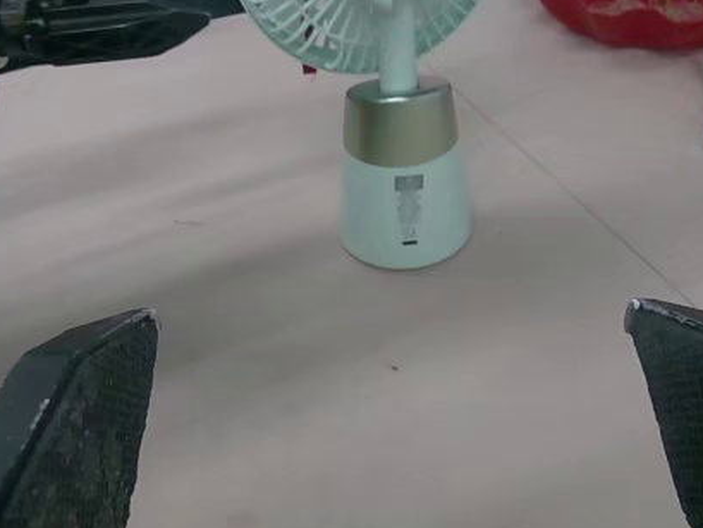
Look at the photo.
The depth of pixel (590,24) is 55.3 cm.
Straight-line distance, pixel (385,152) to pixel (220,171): 17.0 cm.
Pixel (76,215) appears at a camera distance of 45.7 cm.
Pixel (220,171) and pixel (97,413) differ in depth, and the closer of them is pixel (97,413).
